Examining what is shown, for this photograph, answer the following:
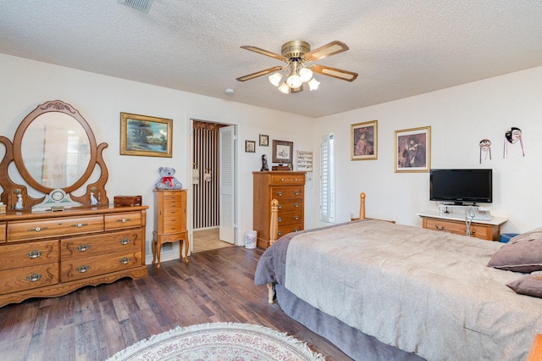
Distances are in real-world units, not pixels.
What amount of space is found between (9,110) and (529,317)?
4.46 m

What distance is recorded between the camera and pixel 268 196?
445 cm

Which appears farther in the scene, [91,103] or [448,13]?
[91,103]

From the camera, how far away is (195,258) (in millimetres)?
3959

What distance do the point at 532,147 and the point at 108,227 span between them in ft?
16.3

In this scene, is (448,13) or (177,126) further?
(177,126)

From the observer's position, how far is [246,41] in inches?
96.9

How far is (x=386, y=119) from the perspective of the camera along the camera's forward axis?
14.8ft

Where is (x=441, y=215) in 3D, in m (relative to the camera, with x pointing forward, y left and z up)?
(3.54, -2.29, -0.47)

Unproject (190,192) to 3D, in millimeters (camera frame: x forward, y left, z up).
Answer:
(4129, 1268, -192)

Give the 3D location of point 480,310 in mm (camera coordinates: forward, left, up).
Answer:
(1191, -948, -588)

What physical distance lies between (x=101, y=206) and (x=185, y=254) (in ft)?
4.20

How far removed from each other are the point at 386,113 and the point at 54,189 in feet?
15.9

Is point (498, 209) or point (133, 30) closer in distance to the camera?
point (133, 30)

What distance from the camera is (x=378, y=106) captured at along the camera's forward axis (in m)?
4.61

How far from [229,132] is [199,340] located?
11.3 feet

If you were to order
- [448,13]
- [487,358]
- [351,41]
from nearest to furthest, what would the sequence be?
[487,358] → [448,13] → [351,41]

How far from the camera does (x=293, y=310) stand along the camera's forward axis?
2.27 m

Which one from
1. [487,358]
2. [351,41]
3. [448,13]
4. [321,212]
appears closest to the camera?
[487,358]

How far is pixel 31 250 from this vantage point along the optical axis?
2514 millimetres

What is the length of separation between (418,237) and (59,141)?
398cm

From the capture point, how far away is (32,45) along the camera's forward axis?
102 inches

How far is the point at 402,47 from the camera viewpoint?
2.56 meters
